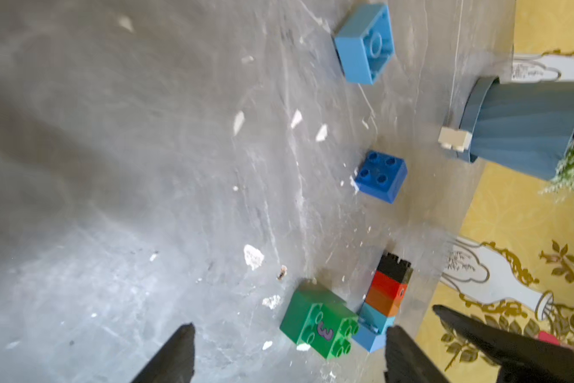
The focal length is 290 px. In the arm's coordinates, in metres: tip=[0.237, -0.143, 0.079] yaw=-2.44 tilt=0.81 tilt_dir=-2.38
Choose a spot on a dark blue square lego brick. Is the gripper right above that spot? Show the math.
Dark blue square lego brick: pixel (382, 173)
Spot straight below the gripper: (180, 246)
Gap right in the picture ≈ 0.162 m
Gap up in the picture ≈ -0.008 m, after correcting for the viewing angle (in raw pixels, the point is above the landing spot)
Picture right, in the arm's axes = (cos(yaw), sin(yaw)) = (cos(-2.44), sin(-2.44)) = (-0.764, -0.645)
Picture up, in the arm's axes = (-sin(yaw), cos(yaw)) = (0.645, -0.764)
Move = gap right × picture right + gap up × picture up = 0.162 × (-0.764, -0.645) + (-0.008) × (0.645, -0.764) = (-0.129, -0.098) m
Goal = tip + move = (0.237, -0.143) + (-0.129, -0.098) = (0.108, -0.241) m
Distance to move = √((-0.129)² + (-0.098)²) = 0.162 m
Lined up (within 0.02 m)? 0.162 ≥ 0.02, so no
